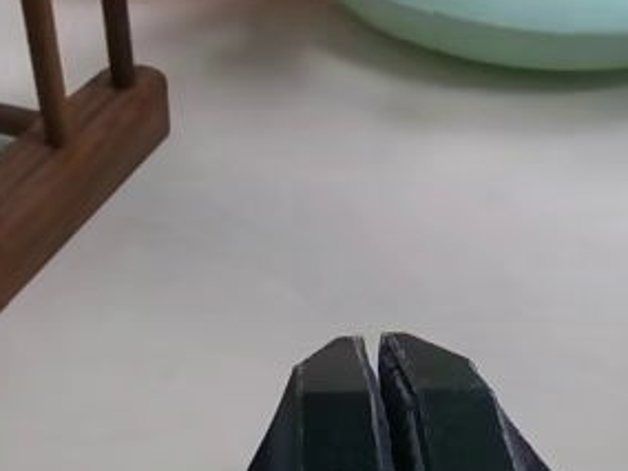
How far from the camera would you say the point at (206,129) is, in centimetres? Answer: about 29.1 cm
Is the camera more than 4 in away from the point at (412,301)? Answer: yep
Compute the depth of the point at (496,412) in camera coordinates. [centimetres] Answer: about 7.8 cm
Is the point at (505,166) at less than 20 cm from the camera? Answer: nope
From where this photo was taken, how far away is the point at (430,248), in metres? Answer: about 0.243 m
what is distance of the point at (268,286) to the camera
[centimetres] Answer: about 22.8 cm
